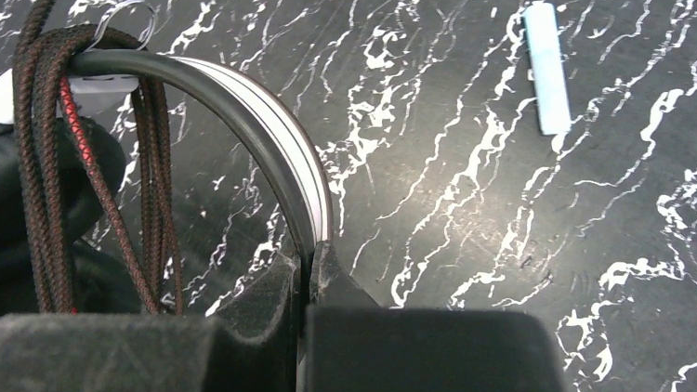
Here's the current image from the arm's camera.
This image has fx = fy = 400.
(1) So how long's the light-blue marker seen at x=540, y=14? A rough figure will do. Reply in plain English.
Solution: Measured end to end, the light-blue marker seen at x=540, y=14 is approximately 119 mm.
